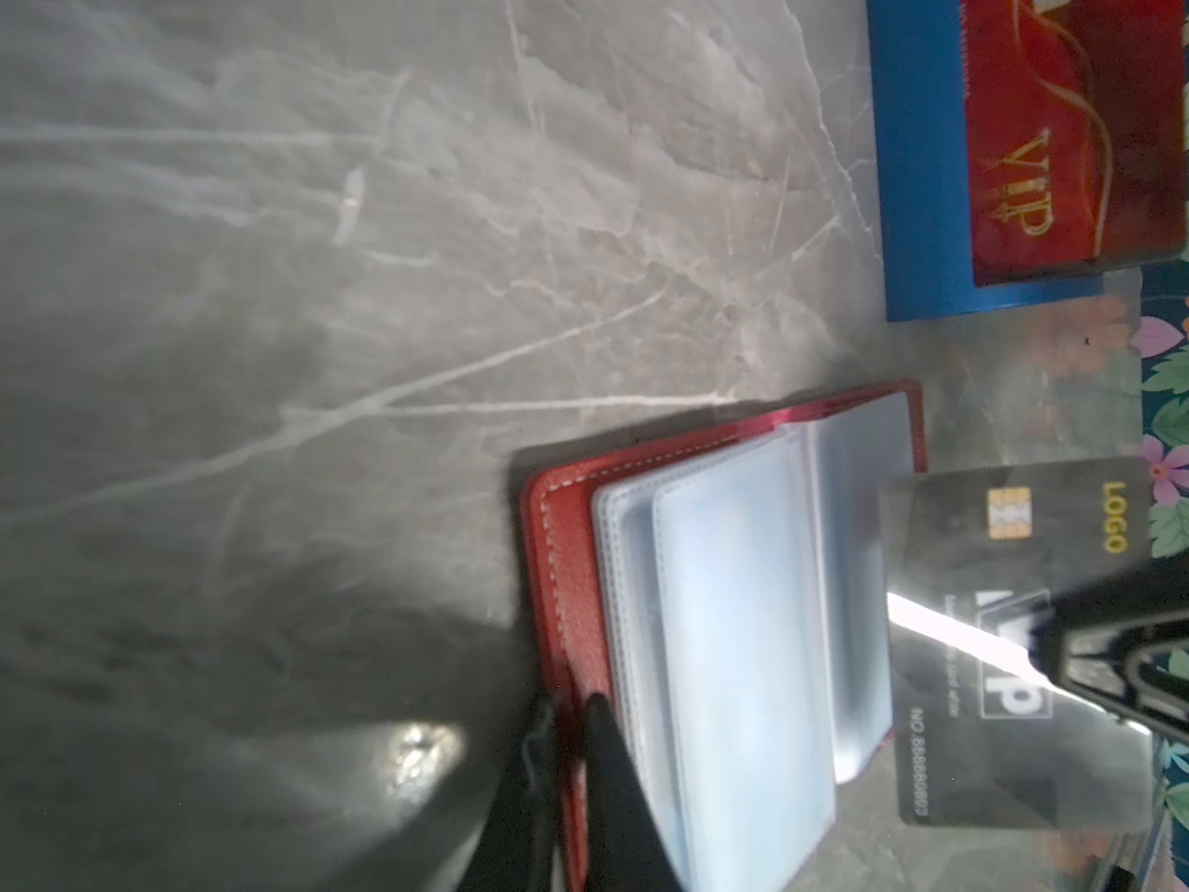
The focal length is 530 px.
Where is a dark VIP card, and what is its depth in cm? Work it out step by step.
Location: (1010, 755)
Opposite edges: (1015, 467), (1021, 827)
Size in pixels = sqrt((1021 - 1015)^2 + (827 - 467)^2) = 360 px
Actual size: about 8.3 cm
Depth = focal length * actual size / size in pixels = 530 * 8.3 / 360 = 12.2 cm
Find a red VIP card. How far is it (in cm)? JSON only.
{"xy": [1073, 17], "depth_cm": 15.3}
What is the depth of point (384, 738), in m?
0.08
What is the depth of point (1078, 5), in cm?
15.3
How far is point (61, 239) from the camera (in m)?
0.06
